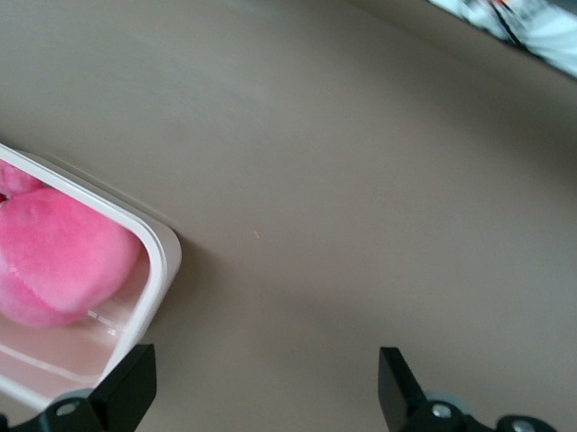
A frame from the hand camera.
Report the depth value at the tub at pixel (157, 266).

38.6 cm

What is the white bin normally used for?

Holding or storing things

Let me know the depth of the point at (199, 258).

54.1 cm

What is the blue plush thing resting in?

It's pink, not blue, and it's in a white bin.

ok so the point at (313, 323) and the toy at pixel (53, 260), which one is further away from the camera in this shot

The point at (313, 323)

If you stretched a string from the toy at pixel (53, 260) straight to the tub at pixel (157, 266), how long would it be?

15.0 cm

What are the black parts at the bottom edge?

They are the fingers of a gripper.

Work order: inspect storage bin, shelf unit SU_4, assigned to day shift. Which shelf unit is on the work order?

SU_4

